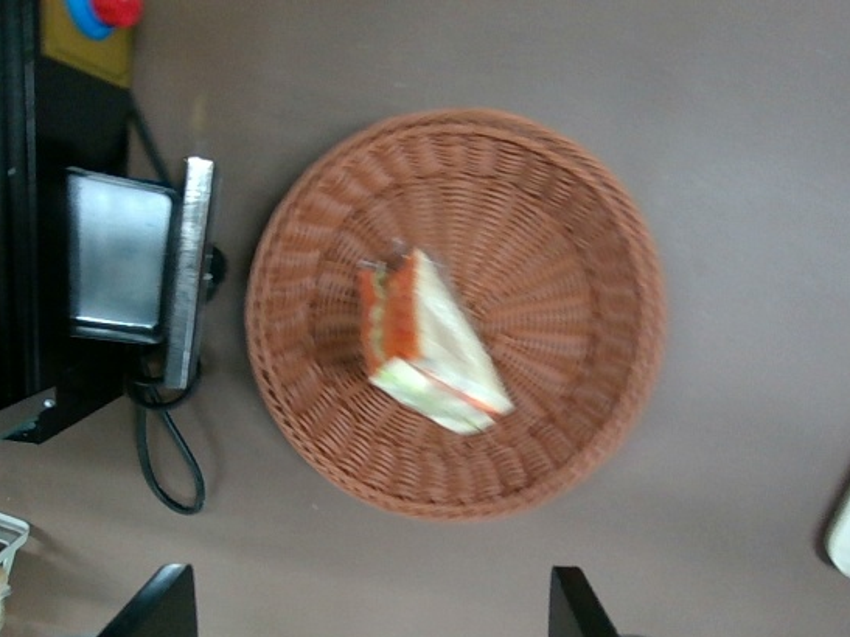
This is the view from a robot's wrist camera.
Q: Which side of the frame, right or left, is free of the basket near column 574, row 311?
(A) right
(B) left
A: B
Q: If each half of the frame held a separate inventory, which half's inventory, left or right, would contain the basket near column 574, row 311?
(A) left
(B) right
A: B
